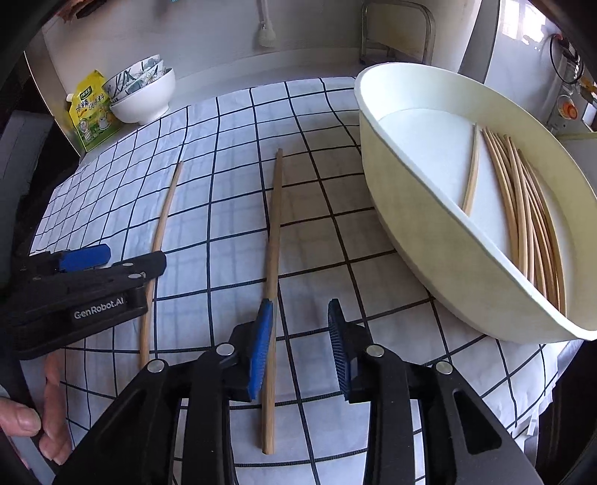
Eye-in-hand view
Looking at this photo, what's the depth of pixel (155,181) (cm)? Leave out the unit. 20.8
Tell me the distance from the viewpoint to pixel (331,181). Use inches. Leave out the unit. 7.2
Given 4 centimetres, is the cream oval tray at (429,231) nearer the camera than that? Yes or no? No.
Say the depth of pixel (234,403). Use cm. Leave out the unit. 11.0
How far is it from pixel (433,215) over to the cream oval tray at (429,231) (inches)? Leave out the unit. 0.4
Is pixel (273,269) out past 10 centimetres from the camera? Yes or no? Yes.
